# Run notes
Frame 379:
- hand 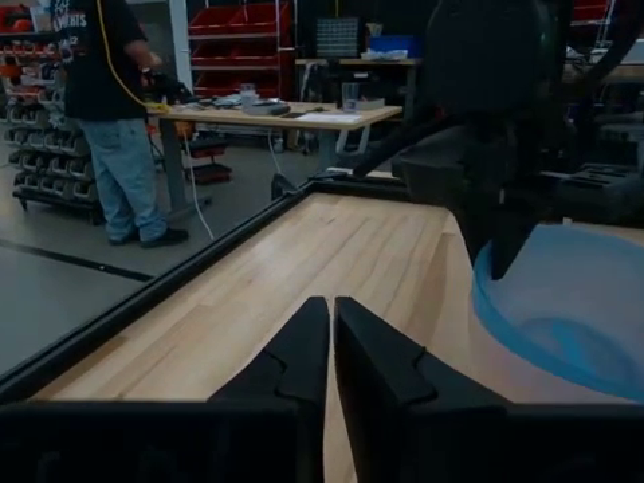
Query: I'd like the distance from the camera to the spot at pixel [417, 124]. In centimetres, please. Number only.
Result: 30.5
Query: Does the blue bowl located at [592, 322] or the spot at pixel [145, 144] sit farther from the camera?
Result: spot at pixel [145, 144]
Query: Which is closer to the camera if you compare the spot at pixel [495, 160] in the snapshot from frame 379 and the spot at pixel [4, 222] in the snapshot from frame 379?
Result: spot at pixel [495, 160] in the snapshot from frame 379
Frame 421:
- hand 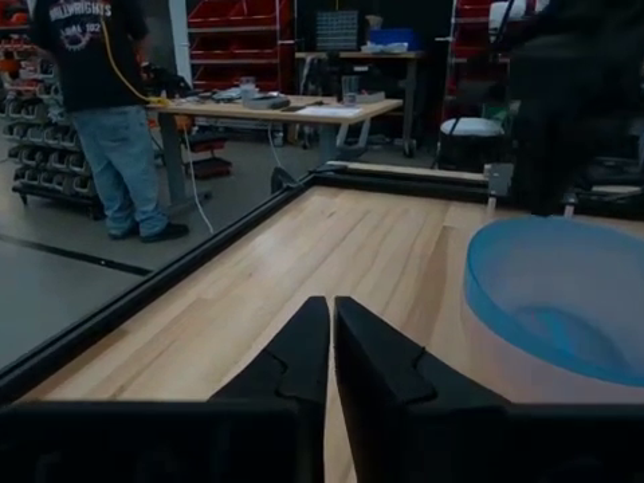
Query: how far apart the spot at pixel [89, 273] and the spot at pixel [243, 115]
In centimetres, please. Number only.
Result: 117.8
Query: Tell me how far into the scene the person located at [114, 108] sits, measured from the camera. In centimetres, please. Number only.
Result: 210.6
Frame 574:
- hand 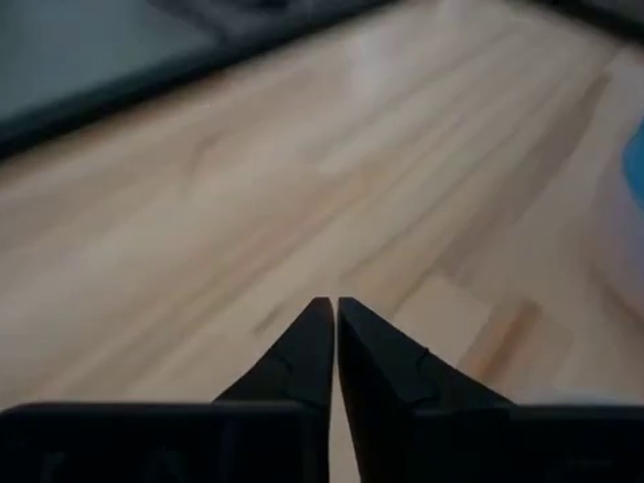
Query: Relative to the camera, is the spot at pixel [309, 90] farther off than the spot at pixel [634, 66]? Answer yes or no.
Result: no
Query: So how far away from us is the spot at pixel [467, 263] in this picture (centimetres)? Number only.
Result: 27.3
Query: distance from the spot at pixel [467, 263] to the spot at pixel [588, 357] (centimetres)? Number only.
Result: 8.1
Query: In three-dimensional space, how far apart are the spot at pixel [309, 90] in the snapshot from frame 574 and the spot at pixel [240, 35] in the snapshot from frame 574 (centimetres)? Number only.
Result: 13.3
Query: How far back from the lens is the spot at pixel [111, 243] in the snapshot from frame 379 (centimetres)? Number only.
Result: 266.0
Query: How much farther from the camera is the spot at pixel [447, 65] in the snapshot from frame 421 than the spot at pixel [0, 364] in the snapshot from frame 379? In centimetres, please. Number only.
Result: 211.9
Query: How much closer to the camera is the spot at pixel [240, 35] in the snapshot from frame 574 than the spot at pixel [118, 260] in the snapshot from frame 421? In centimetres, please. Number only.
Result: 192.7
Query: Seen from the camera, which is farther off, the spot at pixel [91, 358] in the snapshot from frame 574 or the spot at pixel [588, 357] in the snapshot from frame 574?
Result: spot at pixel [588, 357] in the snapshot from frame 574
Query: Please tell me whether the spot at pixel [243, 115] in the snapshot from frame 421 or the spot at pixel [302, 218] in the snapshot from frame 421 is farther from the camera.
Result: spot at pixel [243, 115] in the snapshot from frame 421
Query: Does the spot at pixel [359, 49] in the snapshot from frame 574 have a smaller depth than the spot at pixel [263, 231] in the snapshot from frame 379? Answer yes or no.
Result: yes
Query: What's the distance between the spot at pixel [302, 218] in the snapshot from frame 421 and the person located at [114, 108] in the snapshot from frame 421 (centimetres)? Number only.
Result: 185.3
